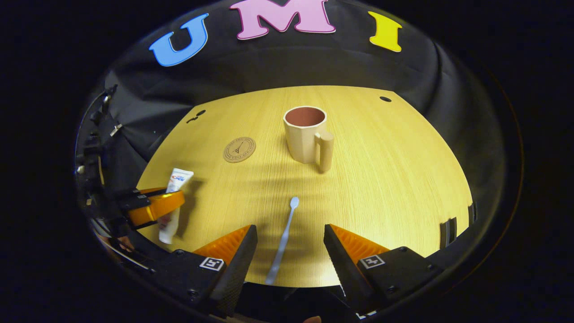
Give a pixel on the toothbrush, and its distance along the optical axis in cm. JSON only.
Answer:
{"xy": [282, 240], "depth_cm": 20.1}

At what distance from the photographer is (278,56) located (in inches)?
15.55

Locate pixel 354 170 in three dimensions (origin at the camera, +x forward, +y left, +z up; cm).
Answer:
(26.2, -13.2, -0.9)

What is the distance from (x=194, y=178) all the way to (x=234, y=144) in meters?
0.147

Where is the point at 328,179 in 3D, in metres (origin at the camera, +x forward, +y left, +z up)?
(0.260, -0.076, -0.029)

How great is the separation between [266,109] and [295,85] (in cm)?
22.6

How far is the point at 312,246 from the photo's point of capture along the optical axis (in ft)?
0.614

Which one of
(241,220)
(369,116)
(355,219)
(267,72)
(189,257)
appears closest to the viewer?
(189,257)

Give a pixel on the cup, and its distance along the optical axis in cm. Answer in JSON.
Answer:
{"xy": [307, 134], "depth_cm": 22.7}

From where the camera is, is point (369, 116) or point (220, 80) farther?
point (220, 80)

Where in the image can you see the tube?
[176,188]

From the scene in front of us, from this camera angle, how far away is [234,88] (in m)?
0.550

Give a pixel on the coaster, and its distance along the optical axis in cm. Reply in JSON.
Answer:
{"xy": [239, 150], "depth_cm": 34.7}

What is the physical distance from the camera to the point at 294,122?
0.274 metres

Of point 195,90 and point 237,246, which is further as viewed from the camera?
point 195,90

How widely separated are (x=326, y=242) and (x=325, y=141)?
146 millimetres

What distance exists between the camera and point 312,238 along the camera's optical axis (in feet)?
0.643

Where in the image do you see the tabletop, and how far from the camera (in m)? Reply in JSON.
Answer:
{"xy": [380, 179], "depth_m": 0.237}

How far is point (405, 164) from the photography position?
24.5 centimetres

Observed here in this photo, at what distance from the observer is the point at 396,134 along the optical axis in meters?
0.305

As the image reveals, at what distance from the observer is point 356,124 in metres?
0.347

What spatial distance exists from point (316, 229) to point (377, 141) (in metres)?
0.269
